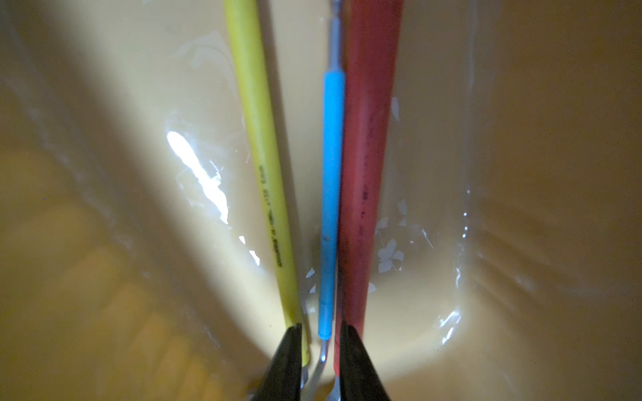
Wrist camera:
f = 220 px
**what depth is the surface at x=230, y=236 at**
roughly 8.3 cm

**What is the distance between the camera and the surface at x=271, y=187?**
roughly 7.3 cm

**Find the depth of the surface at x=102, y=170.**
roughly 6.8 cm

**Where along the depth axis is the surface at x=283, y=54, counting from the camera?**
roughly 6.4 cm

